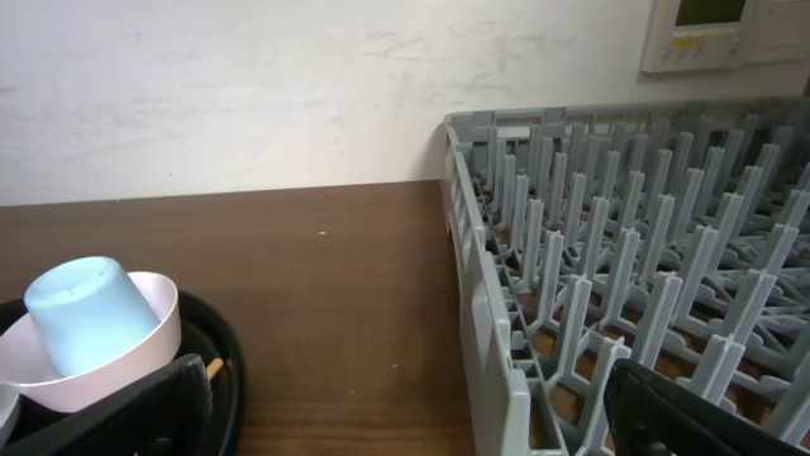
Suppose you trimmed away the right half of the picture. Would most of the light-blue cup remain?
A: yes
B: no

A: yes

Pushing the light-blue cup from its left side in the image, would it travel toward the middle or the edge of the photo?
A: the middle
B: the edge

A: the middle

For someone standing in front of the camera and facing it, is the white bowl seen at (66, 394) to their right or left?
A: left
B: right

B: right

